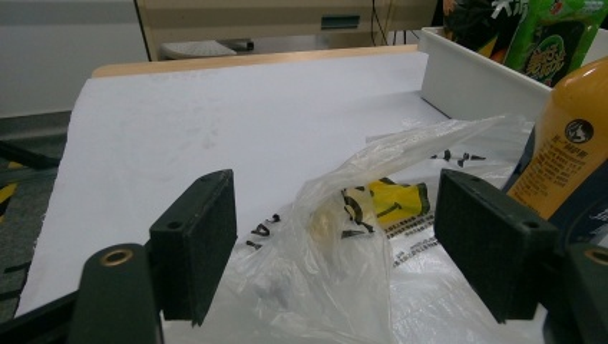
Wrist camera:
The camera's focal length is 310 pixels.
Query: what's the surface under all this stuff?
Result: A table with a white covering on top and a light wood-coloured edge.
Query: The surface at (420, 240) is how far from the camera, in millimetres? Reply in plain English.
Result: The distance from the camera to the surface at (420, 240) comes out to 223 millimetres.
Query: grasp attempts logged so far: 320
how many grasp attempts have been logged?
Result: 320 grasp attempts
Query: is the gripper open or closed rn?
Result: open
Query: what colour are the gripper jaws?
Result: black
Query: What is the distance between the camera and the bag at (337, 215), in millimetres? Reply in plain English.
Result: Relative to the camera, the bag at (337, 215) sits at a depth of 179 millimetres.
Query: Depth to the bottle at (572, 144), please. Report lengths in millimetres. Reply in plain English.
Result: Looking through the camera, the bottle at (572, 144) is about 138 millimetres away.
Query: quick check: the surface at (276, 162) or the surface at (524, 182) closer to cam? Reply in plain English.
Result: In the depth comparison of the surface at (276, 162) and the surface at (524, 182), the closer one is the surface at (524, 182).
